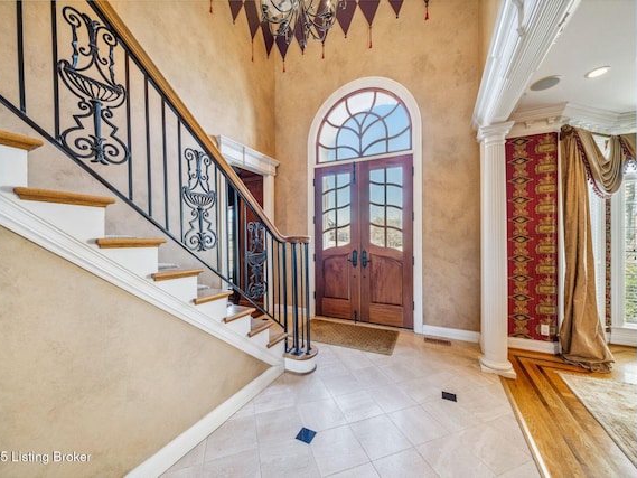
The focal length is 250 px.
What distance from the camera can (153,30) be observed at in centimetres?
240

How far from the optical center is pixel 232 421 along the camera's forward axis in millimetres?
1714

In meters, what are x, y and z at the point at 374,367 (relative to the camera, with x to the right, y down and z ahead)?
(0.54, 1.22, 2.37)

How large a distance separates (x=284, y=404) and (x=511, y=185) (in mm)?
3108

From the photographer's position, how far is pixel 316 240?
3.79 m

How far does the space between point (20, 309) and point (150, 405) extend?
75cm

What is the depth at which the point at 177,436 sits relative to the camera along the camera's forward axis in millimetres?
1452

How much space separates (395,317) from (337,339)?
0.87m

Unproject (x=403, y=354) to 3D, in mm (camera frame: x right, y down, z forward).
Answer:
(907, 1210, 2616)

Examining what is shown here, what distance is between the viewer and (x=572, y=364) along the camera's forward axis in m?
2.35

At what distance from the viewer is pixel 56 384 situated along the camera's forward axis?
3.45 ft

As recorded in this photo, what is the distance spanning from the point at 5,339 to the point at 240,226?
3.04m

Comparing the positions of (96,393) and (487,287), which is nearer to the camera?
(96,393)

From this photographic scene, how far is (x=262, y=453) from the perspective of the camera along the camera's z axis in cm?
146

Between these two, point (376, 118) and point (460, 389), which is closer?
point (460, 389)

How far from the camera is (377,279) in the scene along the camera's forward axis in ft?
11.1

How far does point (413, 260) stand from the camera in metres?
3.20

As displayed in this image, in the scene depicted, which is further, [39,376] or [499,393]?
[499,393]

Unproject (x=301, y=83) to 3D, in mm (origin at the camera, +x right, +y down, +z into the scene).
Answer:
(-241, -2408, 3892)

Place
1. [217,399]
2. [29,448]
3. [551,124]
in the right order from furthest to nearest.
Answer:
1. [551,124]
2. [217,399]
3. [29,448]

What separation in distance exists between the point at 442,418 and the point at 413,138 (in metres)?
2.95

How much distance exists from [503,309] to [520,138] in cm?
184

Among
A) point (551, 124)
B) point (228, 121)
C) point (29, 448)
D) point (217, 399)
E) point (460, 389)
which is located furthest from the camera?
point (228, 121)
